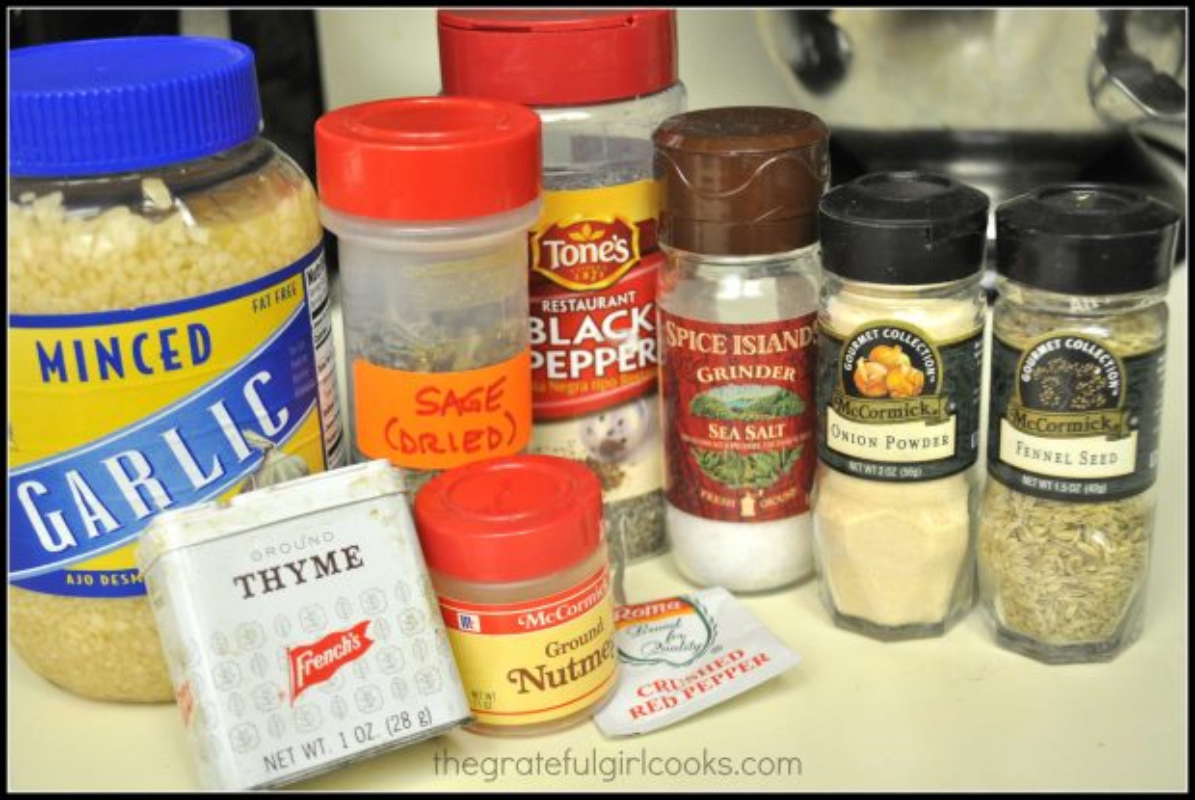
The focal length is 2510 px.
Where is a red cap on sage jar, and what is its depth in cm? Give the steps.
Location: (428, 159)
Edges: (317, 160), (538, 155)
Apparent size = √((538 - 317)² + (160 - 155)²) = 221 px
Real size ≈ 5.4 cm
Distance = focal length · real size / apparent size = 2510 · 5.4 / 221 = 61.3 cm
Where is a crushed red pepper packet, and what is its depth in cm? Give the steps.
Location: (687, 660)
Edges: (594, 718), (764, 627)
Apparent size = √((764 - 594)² + (718 - 627)²) = 193 px
Real size ≈ 4.9 cm
Distance = focal length · real size / apparent size = 2510 · 4.9 / 193 = 63.7 cm
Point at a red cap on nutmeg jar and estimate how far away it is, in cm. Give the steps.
Location: (509, 519)
Edges: (419, 529), (600, 507)
Apparent size = √((600 - 419)² + (529 - 507)²) = 182 px
Real size ≈ 4.4 cm
Distance = focal length · real size / apparent size = 2510 · 4.4 / 182 = 60.7 cm
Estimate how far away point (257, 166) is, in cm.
61.5
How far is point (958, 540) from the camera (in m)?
0.64
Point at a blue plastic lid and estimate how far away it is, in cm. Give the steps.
Location: (128, 103)
Edges: (8, 116), (255, 89)
Apparent size = √((255 - 8)² + (116 - 89)²) = 248 px
Real size ≈ 5.8 cm
Distance = focal length · real size / apparent size = 2510 · 5.8 / 248 = 58.7 cm
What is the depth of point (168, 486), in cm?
60.5
